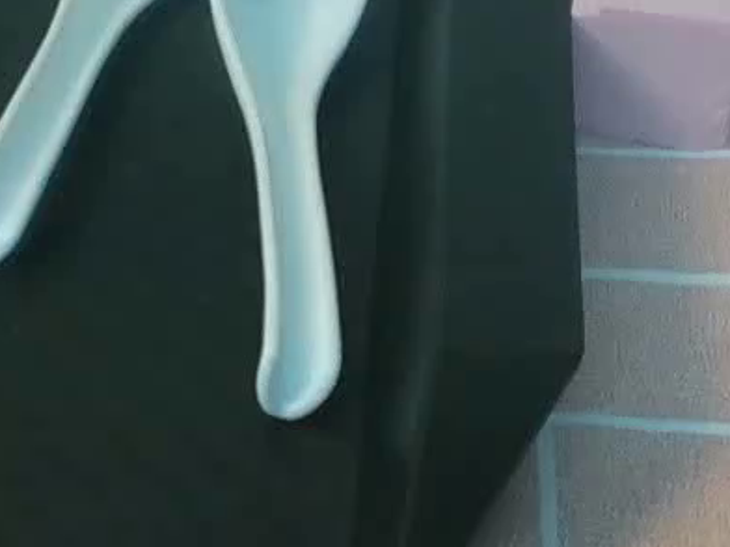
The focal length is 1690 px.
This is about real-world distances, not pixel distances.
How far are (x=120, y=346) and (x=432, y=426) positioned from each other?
0.079 m

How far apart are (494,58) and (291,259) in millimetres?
59

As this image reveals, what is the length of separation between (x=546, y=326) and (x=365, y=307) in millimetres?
56

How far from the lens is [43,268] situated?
35.2cm

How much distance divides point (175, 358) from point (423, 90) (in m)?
0.081

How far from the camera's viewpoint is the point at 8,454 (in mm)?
315

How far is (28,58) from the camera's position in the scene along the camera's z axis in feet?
1.328

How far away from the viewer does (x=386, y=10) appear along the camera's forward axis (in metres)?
0.412

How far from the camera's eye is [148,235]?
0.358 metres

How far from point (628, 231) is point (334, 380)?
79 millimetres

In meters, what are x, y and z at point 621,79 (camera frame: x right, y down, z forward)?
(0.055, -0.042, 0.372)

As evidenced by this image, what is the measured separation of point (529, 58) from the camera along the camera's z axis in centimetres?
35.2

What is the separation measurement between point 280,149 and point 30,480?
0.097 metres

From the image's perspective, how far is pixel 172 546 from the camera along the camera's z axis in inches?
11.79

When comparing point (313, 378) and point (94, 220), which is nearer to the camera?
point (313, 378)

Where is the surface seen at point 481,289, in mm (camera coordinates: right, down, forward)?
(21, 3, 302)

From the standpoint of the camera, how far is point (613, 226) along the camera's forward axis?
1.195 feet

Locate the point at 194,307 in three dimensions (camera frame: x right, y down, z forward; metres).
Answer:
(-0.035, 0.007, 0.343)

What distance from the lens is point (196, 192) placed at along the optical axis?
1.209 feet
